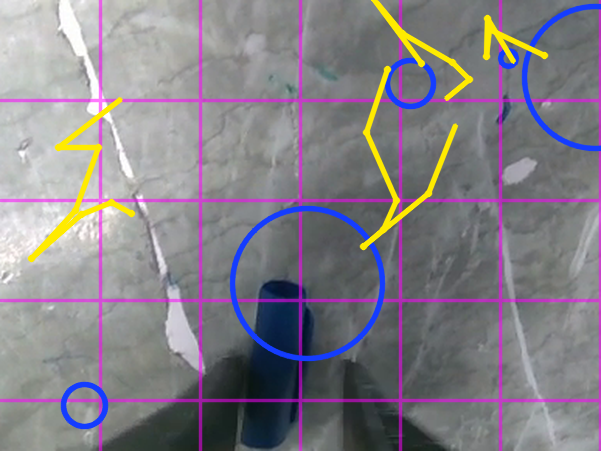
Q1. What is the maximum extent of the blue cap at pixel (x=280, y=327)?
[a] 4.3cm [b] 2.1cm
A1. a

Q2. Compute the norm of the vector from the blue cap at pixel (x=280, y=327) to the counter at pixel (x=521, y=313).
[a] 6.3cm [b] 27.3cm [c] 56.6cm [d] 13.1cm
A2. a

